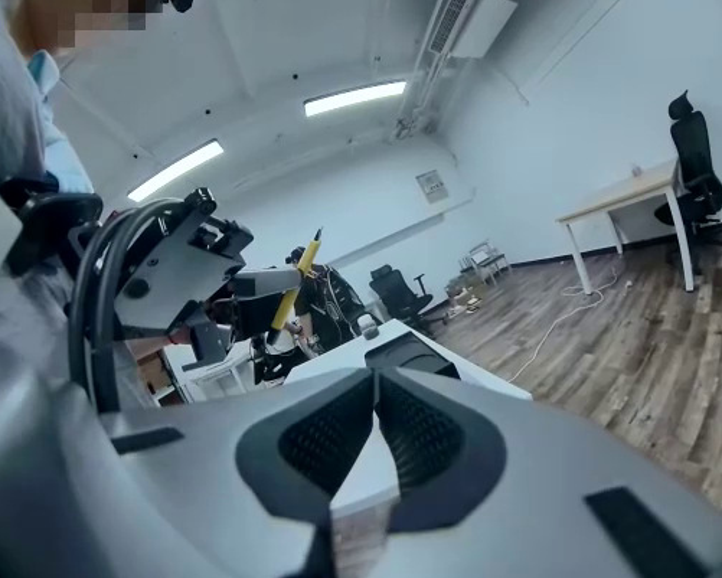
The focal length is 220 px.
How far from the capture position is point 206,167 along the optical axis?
2405mm

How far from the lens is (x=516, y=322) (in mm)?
1798

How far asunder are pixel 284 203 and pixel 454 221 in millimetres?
2833

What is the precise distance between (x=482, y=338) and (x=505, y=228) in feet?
7.283

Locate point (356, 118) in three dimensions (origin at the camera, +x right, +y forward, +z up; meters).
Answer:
(-0.102, 2.711, 2.565)

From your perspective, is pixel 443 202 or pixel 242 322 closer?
pixel 242 322

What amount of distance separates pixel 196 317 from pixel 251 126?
9.931 feet

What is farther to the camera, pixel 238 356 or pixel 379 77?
pixel 238 356

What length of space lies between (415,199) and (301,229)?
6.251 ft

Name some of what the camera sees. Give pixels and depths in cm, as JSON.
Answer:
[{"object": "knife", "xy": [309, 254], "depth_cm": 26.0}]

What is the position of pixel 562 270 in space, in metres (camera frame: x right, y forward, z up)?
(2.488, 2.068, 0.157)

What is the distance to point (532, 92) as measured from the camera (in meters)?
1.450

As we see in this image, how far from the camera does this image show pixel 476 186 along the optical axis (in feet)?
10.485

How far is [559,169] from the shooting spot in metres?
1.728

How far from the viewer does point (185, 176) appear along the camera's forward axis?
233.8cm

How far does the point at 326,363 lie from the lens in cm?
94.4

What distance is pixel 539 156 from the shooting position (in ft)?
6.154

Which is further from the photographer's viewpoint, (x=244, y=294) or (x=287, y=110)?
(x=287, y=110)
